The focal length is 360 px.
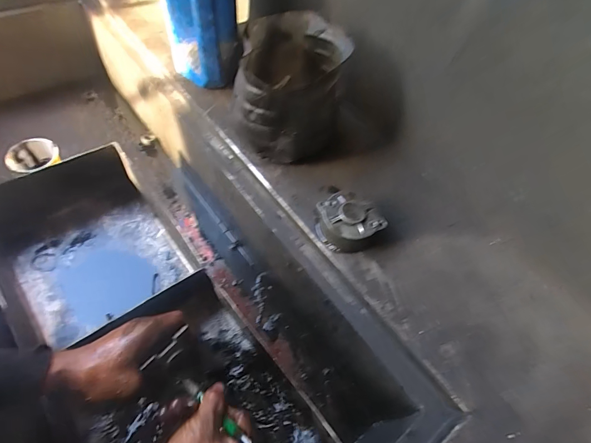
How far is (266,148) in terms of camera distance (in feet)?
1.811

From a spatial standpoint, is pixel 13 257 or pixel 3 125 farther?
pixel 3 125

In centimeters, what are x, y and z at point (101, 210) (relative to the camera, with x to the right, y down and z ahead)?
(-40.0, -2.1, 71.5)

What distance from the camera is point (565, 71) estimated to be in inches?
16.00

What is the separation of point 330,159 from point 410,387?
0.358 metres

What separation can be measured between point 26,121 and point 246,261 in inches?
24.97

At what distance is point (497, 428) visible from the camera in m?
0.408

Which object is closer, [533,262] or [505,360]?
[505,360]

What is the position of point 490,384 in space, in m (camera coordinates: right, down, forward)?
(0.236, 0.198, 0.435)

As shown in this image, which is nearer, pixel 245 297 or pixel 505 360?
pixel 505 360

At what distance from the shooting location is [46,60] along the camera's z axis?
843 mm

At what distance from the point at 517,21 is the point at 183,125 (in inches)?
20.74

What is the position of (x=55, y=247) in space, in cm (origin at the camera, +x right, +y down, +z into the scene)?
(-46.0, 4.9, 65.7)

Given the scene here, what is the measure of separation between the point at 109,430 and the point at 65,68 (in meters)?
0.843

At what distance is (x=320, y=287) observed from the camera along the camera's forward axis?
1.697 feet

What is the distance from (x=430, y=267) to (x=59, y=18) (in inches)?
38.32

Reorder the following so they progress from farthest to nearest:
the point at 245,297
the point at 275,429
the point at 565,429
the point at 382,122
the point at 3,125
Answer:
the point at 3,125 → the point at 245,297 → the point at 382,122 → the point at 275,429 → the point at 565,429

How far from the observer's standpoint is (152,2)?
2.653ft

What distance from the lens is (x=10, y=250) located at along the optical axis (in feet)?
2.061

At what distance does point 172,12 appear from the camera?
23.68 inches

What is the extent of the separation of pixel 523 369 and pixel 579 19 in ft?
1.284

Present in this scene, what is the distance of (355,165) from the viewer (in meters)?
0.592

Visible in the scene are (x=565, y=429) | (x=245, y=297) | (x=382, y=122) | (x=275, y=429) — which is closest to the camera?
(x=565, y=429)
